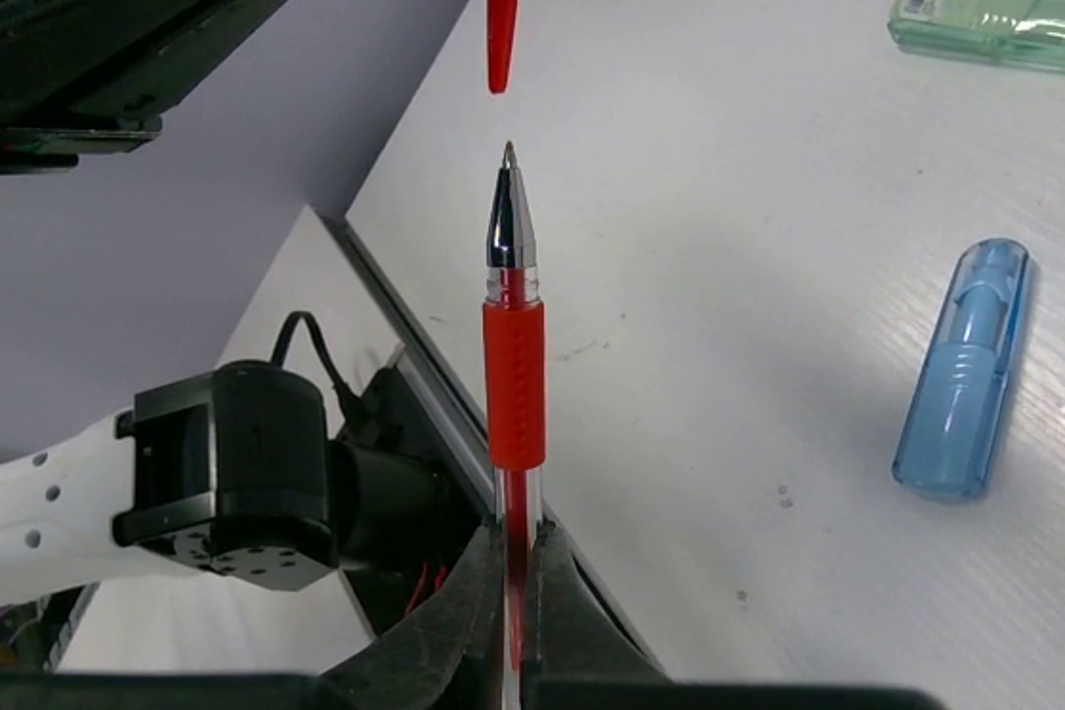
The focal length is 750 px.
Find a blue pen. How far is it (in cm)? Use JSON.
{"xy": [943, 460], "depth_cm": 23.1}
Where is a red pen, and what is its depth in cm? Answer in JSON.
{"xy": [516, 350], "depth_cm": 12.7}
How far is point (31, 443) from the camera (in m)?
0.598
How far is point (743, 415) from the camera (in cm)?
29.6
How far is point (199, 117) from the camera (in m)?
0.504
